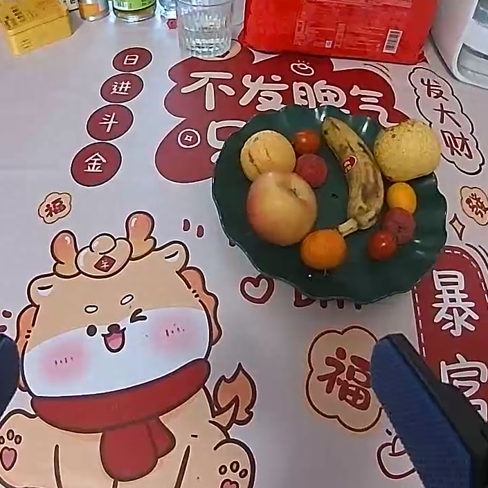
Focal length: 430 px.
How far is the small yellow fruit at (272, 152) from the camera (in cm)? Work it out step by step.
Actual size: about 5.1 cm
Endpoints: (239, 159), (292, 148)
Apparent size = sqrt((292 - 239)^2 + (159 - 148)^2) = 54 px
Depth = focal length * actual size / apparent size = 430 * 5.1 / 54 = 40.6 cm
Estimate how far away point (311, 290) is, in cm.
33.5
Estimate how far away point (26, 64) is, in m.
0.574
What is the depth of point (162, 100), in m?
0.509
